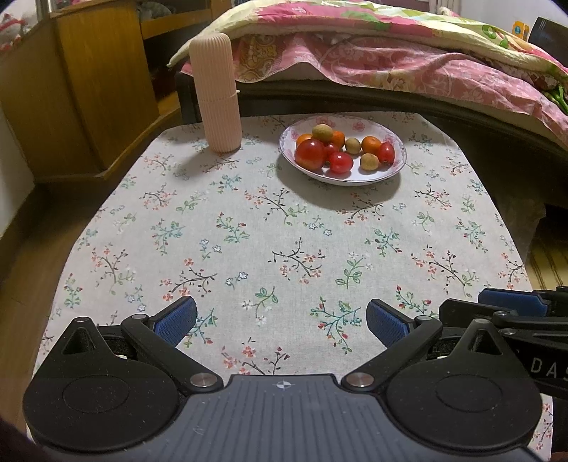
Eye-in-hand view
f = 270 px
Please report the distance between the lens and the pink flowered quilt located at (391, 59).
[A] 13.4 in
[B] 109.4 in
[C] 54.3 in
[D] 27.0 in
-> [A] 13.4 in
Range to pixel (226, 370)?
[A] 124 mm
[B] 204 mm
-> [B] 204 mm
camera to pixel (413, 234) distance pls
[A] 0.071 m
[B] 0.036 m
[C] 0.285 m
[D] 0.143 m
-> [C] 0.285 m
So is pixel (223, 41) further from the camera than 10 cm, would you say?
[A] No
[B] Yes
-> [B] Yes
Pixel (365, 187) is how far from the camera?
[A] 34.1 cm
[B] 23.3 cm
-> [A] 34.1 cm
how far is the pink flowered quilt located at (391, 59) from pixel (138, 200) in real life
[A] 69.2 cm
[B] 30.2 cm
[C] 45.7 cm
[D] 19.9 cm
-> [C] 45.7 cm
